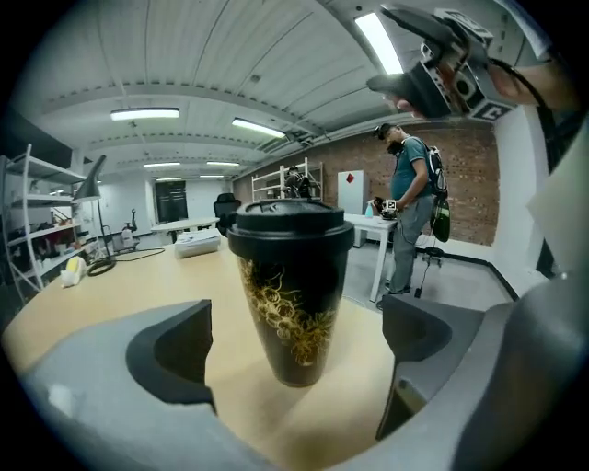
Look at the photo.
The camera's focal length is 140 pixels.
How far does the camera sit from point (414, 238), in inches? 33.7
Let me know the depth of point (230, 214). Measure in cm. 218.1
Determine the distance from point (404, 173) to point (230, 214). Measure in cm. 233.1
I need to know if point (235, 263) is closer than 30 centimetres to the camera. no
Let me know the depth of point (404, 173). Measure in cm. 82.8
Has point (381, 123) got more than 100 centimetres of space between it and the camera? yes
